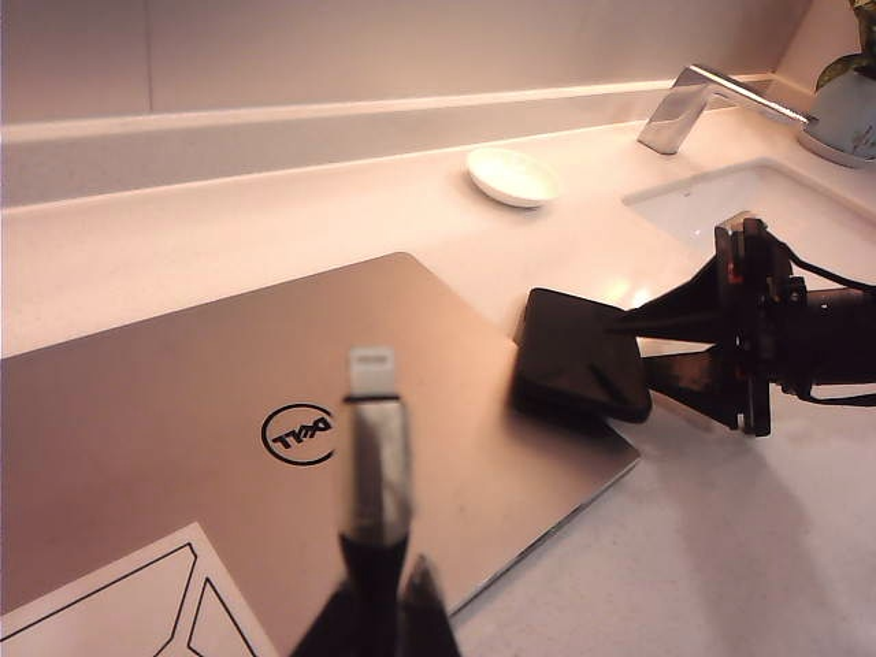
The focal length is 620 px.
> Stitching this image onto the left end of a panorama, would the wide silver laptop sit nearer the stitch line than the far edge?
No
> Suppose the wide silver laptop and the phone switched positions. On which side of the phone would the wide silver laptop then be, right or left?
Right
